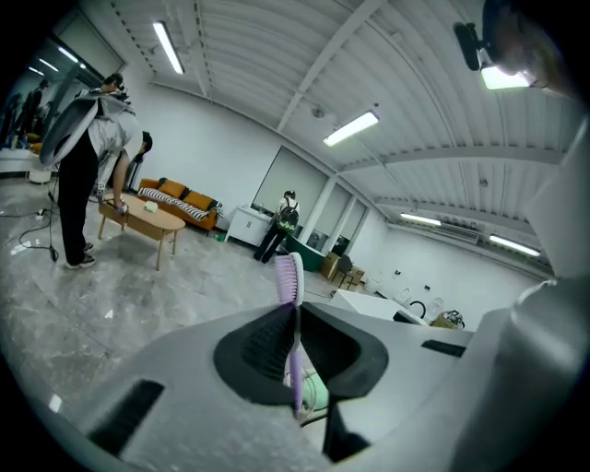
Operator: distance from camera to pixel (380, 159) (feet)?
Robot: 7.4 feet
Operator: Compute the depth of pixel (222, 177) in camera coordinates. Use feet.
Robot: 9.3 feet
Operator: Guess how far pixel (360, 112) is from the lens. Use feet.
Robot: 5.0 feet
Operator: Does pixel (304, 123) lie beyond 3 feet of the camera? Answer yes or no.
Robot: yes
Operator: Say which is more distant from the camera: pixel (233, 175) or pixel (279, 193).
Robot: pixel (279, 193)
Operator: i need the depth for pixel (369, 158)
Use feet.
Robot: 8.5 feet
Operator: Length of the straight line joining pixel (369, 158) and pixel (380, 159) (feet)?
Robot: 1.3 feet
